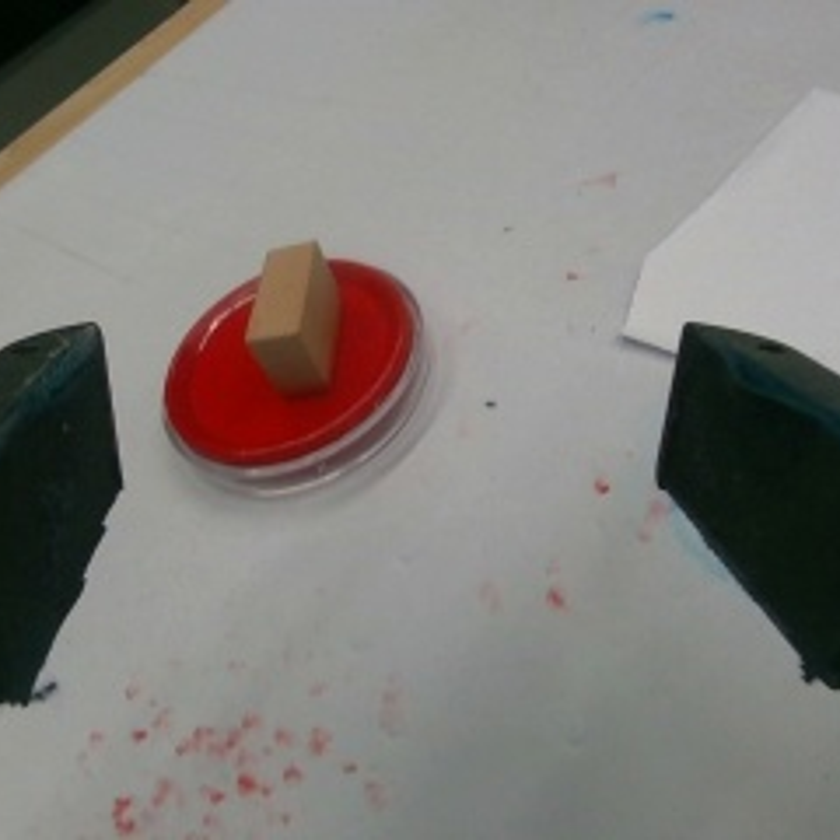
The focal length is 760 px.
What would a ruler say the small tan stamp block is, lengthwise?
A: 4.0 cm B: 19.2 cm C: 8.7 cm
A

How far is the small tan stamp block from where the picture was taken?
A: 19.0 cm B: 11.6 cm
A

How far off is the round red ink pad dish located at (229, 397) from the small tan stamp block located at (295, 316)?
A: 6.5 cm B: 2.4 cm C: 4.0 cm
C

